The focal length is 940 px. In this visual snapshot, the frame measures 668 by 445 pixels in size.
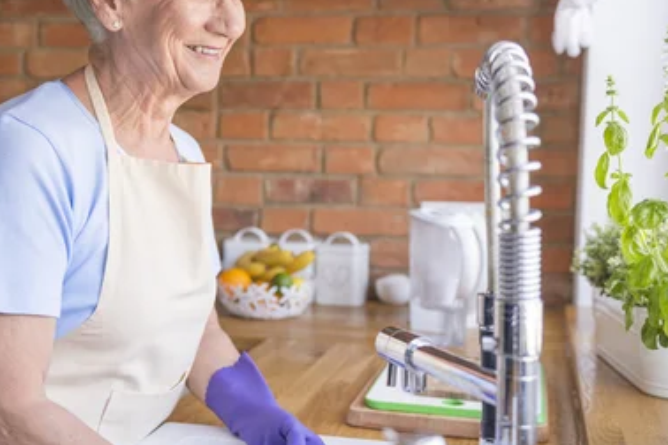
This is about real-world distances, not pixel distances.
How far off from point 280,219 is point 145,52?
51.1 inches

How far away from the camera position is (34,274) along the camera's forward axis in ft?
3.09

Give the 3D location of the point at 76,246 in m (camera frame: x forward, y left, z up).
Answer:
(1.05, 0.29, -0.03)

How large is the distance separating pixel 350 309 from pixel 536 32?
2.59 feet

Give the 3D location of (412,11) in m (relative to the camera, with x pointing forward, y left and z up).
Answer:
(2.29, -0.19, 0.51)

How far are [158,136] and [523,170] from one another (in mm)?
725

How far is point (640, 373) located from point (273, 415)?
52 cm

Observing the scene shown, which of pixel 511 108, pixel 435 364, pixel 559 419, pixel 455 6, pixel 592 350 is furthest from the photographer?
pixel 455 6

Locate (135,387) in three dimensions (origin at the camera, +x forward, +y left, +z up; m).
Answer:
(1.15, 0.25, -0.21)

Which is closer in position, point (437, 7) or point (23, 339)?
point (23, 339)

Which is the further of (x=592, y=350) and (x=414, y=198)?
(x=414, y=198)

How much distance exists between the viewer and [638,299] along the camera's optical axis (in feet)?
3.55

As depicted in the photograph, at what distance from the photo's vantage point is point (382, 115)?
234 cm

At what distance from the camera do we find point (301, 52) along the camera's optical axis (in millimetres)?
2366

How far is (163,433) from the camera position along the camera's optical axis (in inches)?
48.2

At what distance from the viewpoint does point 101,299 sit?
1.08m

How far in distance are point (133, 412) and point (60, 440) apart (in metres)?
0.22

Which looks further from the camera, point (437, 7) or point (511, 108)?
point (437, 7)

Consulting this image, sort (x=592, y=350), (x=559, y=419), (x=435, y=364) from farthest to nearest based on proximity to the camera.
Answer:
(x=592, y=350) → (x=559, y=419) → (x=435, y=364)

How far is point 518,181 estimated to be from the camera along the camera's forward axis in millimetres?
597

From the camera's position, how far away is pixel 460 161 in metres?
2.31

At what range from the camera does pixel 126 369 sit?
3.72 feet

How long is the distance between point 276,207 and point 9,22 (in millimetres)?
875
